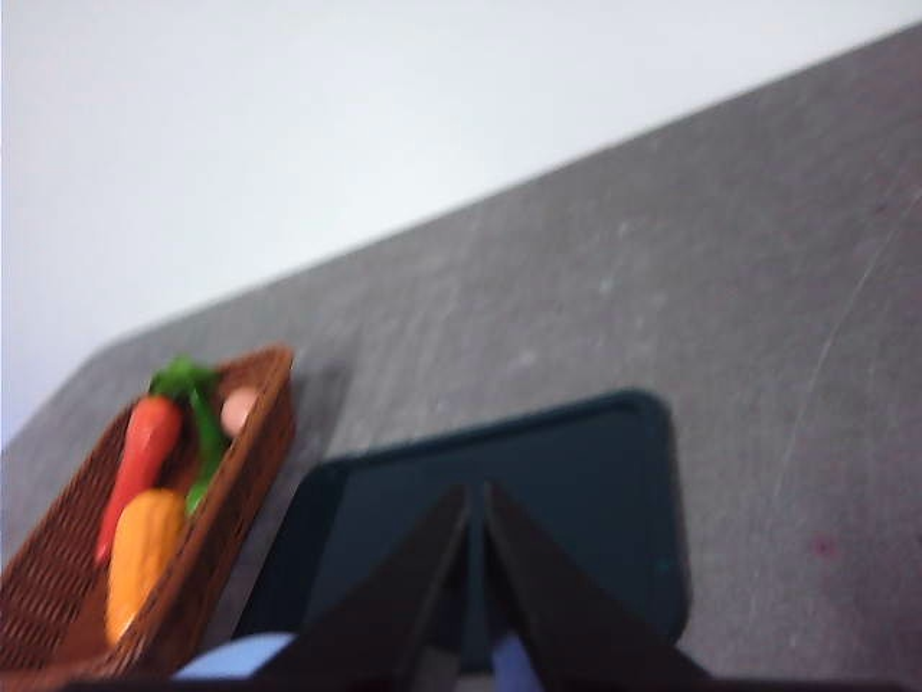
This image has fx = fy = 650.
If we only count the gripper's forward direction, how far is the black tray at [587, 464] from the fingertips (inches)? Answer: About 8.6 in.
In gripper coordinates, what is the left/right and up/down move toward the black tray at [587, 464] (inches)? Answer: 2.6 in right; 5.1 in down.
